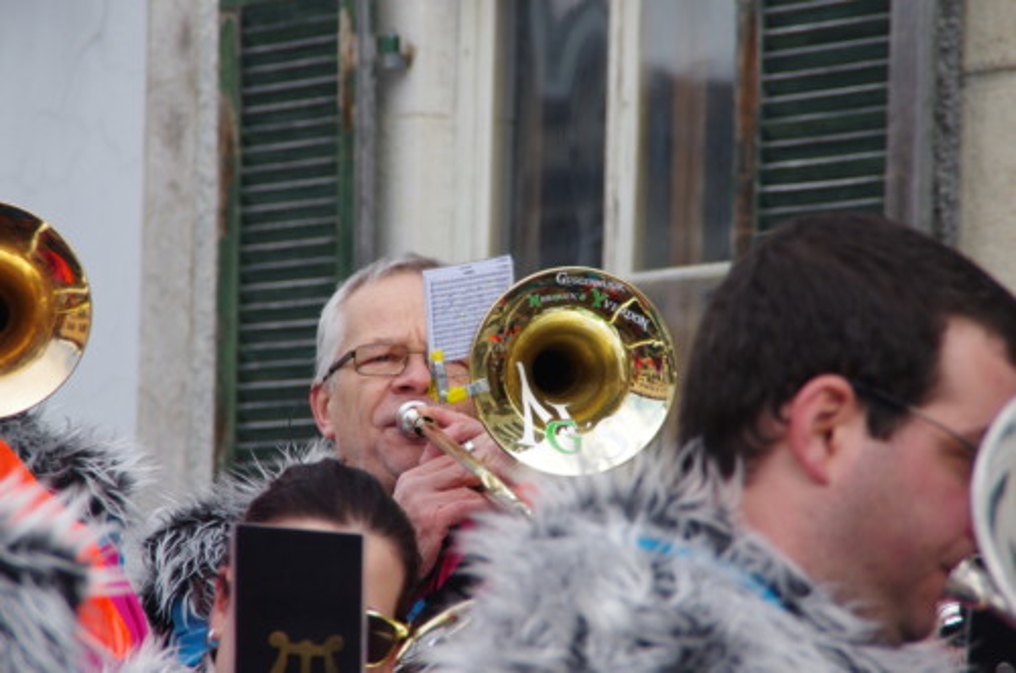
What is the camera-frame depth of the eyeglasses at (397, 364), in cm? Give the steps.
Edge pixels: (317, 380), (466, 373)
True span across the view ≈ 15.8 cm
Span in pixels = √((466 - 317)² + (380 - 373)²) = 149 px
Focal length ≈ 8430 px
Distance from the camera = focal length × true span / span in pixels = 8430 × 15.8 / 149 = 893.9 cm
